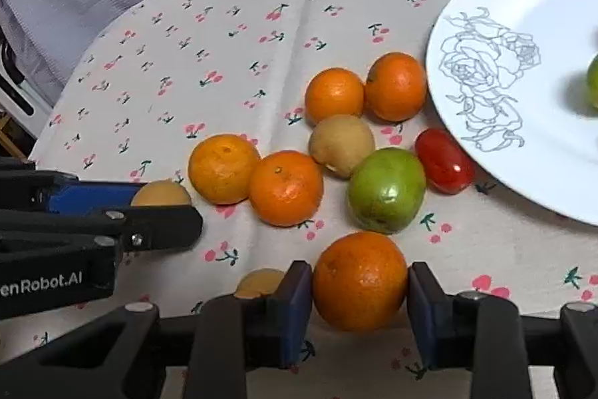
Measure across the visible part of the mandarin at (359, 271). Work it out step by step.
True span ≈ 2.9 cm
Edge pixels: (359, 232), (359, 333)
Span in pixels = 333 − 232 = 101 px
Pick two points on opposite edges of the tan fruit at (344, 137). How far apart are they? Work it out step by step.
True span ≈ 2.6 cm
Edge pixels: (320, 164), (362, 119)
Span in pixels = √((362 − 320)² + (164 − 119)²) = 62 px
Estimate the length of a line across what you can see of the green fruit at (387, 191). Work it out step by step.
True span ≈ 3.0 cm
Edge pixels: (346, 191), (425, 191)
Span in pixels = 425 − 346 = 79 px
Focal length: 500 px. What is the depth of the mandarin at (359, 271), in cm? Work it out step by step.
Distance from the camera = focal length × true span / span in pixels = 500 × 2.9 / 101 = 14.4 cm
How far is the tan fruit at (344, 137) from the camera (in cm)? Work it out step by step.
Distance from the camera = focal length × true span / span in pixels = 500 × 2.6 / 62 = 21.0 cm
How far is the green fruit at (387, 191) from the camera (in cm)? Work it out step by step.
Distance from the camera = focal length × true span / span in pixels = 500 × 3.0 / 79 = 19.0 cm
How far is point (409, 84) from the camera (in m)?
0.216
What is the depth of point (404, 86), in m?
0.216
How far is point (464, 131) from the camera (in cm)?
19.7
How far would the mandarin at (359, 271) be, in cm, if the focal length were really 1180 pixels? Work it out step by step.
Distance from the camera = focal length × true span / span in pixels = 1180 × 2.9 / 101 = 33.9 cm
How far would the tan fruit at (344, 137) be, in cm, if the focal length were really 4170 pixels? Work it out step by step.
Distance from the camera = focal length × true span / span in pixels = 4170 × 2.6 / 62 = 174.9 cm
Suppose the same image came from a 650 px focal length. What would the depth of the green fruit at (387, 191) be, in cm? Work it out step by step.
Distance from the camera = focal length × true span / span in pixels = 650 × 3.0 / 79 = 24.7 cm
